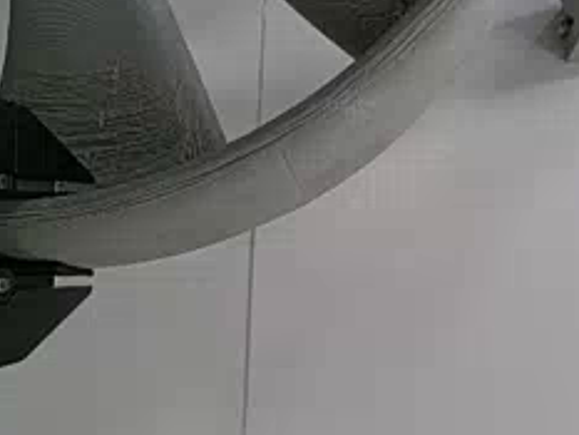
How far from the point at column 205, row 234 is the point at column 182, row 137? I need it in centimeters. roughly 3.6 centimeters
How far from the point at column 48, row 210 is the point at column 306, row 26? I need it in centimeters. roughly 27.0 centimeters
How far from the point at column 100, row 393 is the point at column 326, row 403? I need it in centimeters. roughly 14.3 centimeters
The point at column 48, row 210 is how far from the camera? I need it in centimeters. It's about 11.2 centimeters away.
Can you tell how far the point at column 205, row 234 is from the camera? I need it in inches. Looks like 5.0 inches.
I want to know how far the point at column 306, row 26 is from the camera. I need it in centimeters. Approximately 34.6 centimeters.
